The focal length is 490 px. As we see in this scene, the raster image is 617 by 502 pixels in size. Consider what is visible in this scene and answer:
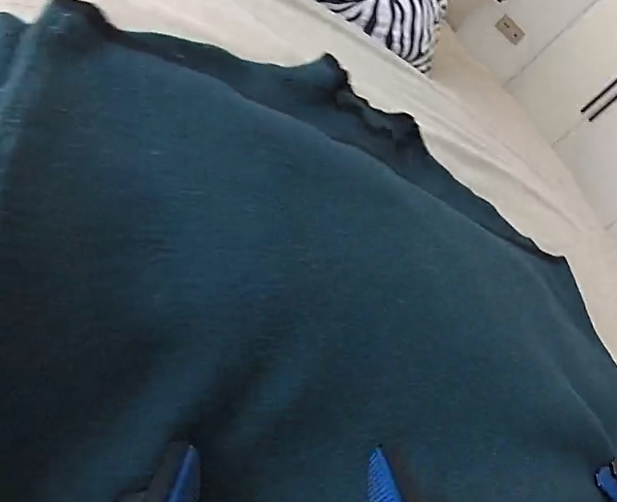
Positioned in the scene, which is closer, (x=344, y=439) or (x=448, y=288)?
(x=344, y=439)

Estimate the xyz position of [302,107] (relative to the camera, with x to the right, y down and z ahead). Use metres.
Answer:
(-0.003, -0.089, 0.297)

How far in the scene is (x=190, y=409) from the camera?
0.130m

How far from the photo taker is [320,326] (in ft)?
0.578

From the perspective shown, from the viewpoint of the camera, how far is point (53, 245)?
0.125 m

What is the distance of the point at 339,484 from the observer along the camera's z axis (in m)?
0.145

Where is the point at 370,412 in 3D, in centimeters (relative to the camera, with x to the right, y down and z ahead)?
(2.3, 5.8, 17.1)

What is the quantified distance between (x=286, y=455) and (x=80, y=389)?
6.5 cm

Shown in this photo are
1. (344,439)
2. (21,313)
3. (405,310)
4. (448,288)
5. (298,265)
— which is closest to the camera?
(21,313)

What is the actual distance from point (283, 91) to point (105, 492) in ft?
0.814

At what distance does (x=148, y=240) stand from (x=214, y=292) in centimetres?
2.7

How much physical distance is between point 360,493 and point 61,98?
7.13 inches

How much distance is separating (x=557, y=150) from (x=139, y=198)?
238.5 centimetres

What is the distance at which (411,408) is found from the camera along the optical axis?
0.185 m

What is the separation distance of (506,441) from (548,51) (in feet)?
8.644

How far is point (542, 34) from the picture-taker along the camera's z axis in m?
2.206

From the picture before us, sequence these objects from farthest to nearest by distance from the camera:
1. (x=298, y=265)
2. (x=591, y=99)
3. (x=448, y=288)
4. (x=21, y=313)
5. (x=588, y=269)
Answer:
(x=591, y=99), (x=588, y=269), (x=448, y=288), (x=298, y=265), (x=21, y=313)

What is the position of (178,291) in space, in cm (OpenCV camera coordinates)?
(-4.0, 1.2, 14.7)

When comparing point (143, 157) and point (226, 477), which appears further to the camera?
point (143, 157)

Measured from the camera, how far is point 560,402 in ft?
0.834

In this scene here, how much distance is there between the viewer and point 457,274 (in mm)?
267

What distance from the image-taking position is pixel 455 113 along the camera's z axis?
65.6 centimetres
